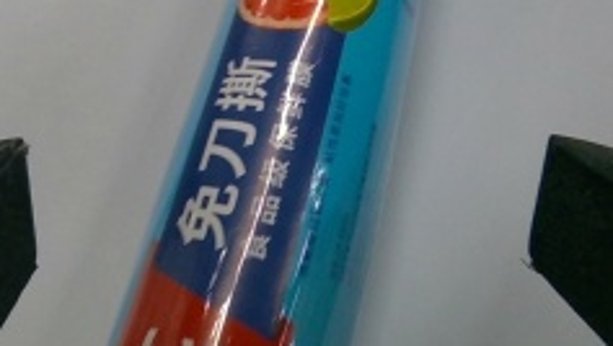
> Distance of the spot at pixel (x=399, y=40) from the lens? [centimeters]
15.4 cm
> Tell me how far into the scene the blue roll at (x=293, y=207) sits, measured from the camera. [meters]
0.128 m
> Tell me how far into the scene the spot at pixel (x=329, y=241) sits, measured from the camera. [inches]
5.1 in
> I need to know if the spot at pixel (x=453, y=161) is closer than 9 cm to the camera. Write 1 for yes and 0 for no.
0
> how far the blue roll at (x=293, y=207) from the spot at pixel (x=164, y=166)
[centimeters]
7.8 cm
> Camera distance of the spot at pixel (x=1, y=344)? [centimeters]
16.9 cm
